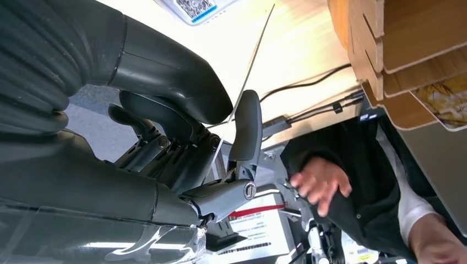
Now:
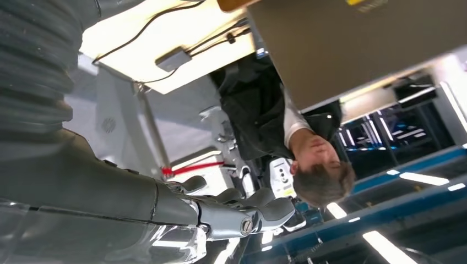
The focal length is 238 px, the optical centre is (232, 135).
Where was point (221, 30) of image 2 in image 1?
[330, 101]
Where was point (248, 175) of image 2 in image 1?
[315, 229]
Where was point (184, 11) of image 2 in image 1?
[301, 88]
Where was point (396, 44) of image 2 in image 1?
out of view
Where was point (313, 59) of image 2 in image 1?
out of view
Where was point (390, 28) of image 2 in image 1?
out of view
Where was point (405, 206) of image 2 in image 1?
out of view
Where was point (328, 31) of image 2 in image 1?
out of view
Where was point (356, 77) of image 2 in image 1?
out of view
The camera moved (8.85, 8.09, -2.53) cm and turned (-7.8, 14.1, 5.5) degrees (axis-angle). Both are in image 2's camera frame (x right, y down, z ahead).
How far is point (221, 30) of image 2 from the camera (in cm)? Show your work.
Same point in image 1: (330, 101)
Lens distortion: small
With the camera's turn undone = (330, 101) rotated by (7.8, -14.1, -5.5) degrees = (264, 64)
Parallax in x = 264 - 221 = 43 px
Pixels from centre = 264 - 232 = 32 px
Depth = (focal length * move right - pixels from centre * move ahead) / parallax = (238 * 8.85 - 32 * (-2.53)) / 43 = (2106.3 - (-80.96)) / 43 = 2187.26 / 43 = 50.9 cm
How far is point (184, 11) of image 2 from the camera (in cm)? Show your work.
Same point in image 1: (301, 88)
Lens distortion: small
With the camera's turn undone = (301, 88) rotated by (7.8, -14.1, -5.5) degrees = (236, 52)
Parallax in x = 236 - 184 = 52 px
Pixels from centre = 236 - 232 = 4 px
Depth = (focal length * move right - pixels from centre * move ahead) / parallax = (238 * 8.85 - 4 * (-2.53)) / 52 = (2106.3 - (-10.12)) / 52 = 2116.42 / 52 = 40.7 cm
